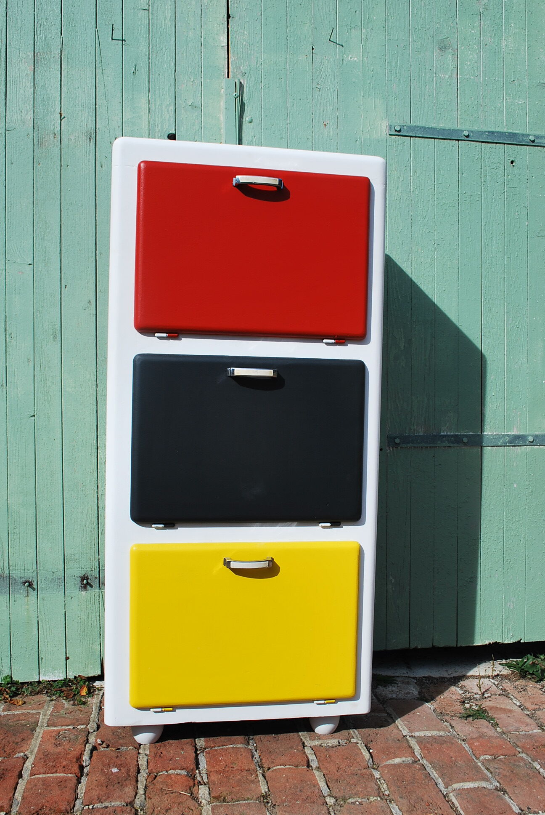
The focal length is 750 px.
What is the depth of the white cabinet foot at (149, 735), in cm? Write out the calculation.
Edges: (131, 731), (163, 729)
Actual size ≈ 7.1 cm
Size in pixels = √((163 - 131)² + (731 - 729)²) = 32 px
Depth = focal length × actual size / size in pixels = 750 × 7.1 / 32 = 166.4 cm
